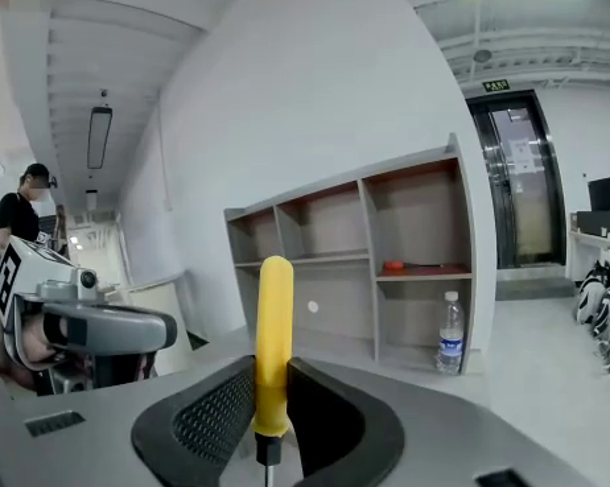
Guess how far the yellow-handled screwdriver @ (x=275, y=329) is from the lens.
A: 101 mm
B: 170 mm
A
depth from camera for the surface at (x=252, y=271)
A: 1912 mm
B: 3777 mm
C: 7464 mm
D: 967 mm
D
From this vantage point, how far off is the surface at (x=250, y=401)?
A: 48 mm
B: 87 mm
B
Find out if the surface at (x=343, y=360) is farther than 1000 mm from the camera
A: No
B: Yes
A
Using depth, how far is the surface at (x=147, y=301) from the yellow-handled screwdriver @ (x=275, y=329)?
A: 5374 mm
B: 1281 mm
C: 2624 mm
B
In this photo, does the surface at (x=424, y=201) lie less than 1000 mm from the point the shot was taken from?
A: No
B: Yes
B
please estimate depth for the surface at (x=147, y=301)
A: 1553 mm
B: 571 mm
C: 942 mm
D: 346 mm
C
